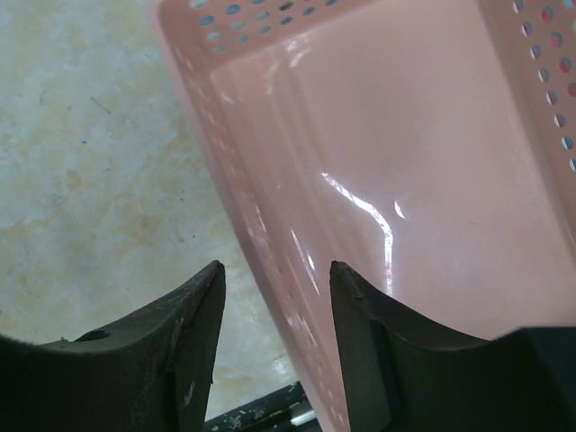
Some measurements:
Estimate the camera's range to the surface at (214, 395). Approximately 357mm
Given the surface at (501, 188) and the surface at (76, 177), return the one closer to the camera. The surface at (501, 188)
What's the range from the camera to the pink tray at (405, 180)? Approximately 280mm
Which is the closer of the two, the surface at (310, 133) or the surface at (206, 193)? The surface at (310, 133)
